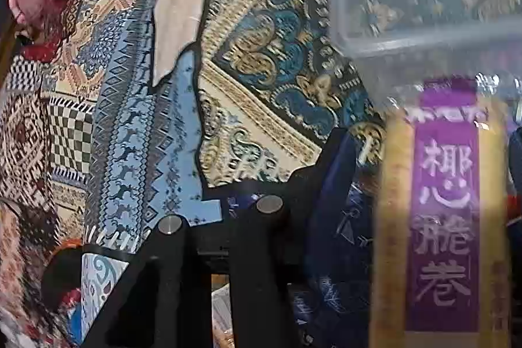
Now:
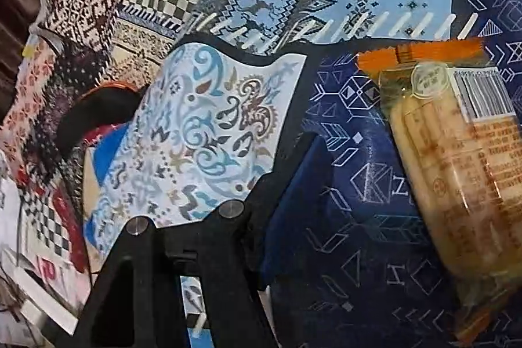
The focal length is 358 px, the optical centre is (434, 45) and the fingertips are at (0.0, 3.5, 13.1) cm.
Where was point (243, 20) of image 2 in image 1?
[114, 226]
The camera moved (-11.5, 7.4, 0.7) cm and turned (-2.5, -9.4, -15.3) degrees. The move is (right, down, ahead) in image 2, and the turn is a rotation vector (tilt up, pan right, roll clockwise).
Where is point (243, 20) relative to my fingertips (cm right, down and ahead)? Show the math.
Same point in image 1: (114, 226)
Lens distortion: too large to triangulate
Estimated depth ≈ 18.0 cm
Right of the camera ≈ -10.7 cm
Down from the camera ≈ -1.4 cm
From the fingertips = (right, down, depth) - fingertips = (-10.7, -1.4, 18.0) - (0.0, 3.5, 13.1) = (-10.7, -4.9, 4.9) cm
Is that point where the fingertips would close? no
